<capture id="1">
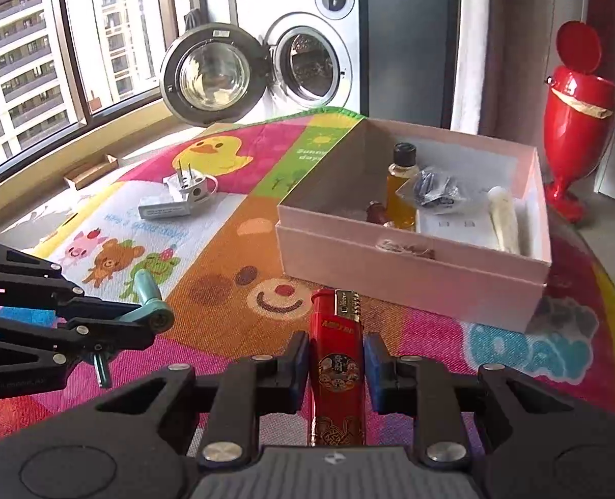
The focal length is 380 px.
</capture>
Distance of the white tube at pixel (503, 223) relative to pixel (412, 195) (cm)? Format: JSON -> {"estimate_cm": 8.5}
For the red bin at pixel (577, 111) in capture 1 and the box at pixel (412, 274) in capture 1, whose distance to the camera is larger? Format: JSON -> {"estimate": "red bin"}
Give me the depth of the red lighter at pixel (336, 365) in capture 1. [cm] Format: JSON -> {"estimate_cm": 11.9}
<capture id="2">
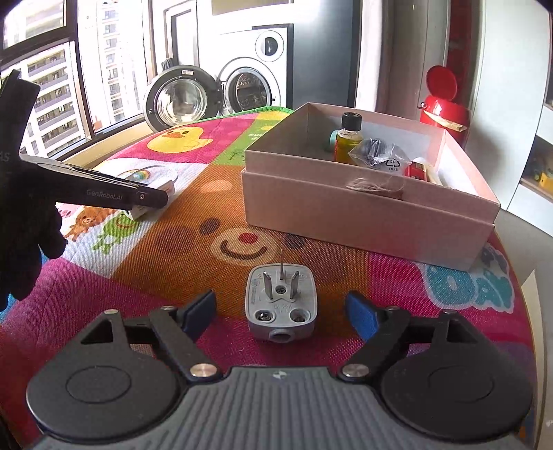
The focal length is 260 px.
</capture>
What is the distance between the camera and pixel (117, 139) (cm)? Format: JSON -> {"estimate_cm": 169.8}
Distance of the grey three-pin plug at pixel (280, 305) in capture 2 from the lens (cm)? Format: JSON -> {"estimate_cm": 12.4}
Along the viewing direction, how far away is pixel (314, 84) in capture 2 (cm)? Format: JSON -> {"estimate_cm": 112.7}
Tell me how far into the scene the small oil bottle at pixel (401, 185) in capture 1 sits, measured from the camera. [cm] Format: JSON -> {"estimate_cm": 32.1}
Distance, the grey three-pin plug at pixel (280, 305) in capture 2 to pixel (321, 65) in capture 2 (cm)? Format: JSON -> {"estimate_cm": 126.6}
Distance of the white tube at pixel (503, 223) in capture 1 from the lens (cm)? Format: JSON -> {"estimate_cm": 29.7}
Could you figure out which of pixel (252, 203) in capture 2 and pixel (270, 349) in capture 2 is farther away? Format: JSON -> {"estimate": "pixel (252, 203) in capture 2"}
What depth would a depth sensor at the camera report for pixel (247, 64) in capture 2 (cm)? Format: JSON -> {"estimate_cm": 123.8}
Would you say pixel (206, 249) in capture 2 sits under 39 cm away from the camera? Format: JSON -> {"estimate": true}
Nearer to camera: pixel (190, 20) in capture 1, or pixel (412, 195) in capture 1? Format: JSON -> {"estimate": "pixel (412, 195) in capture 1"}
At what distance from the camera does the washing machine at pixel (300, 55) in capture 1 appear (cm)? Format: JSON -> {"estimate_cm": 158.5}
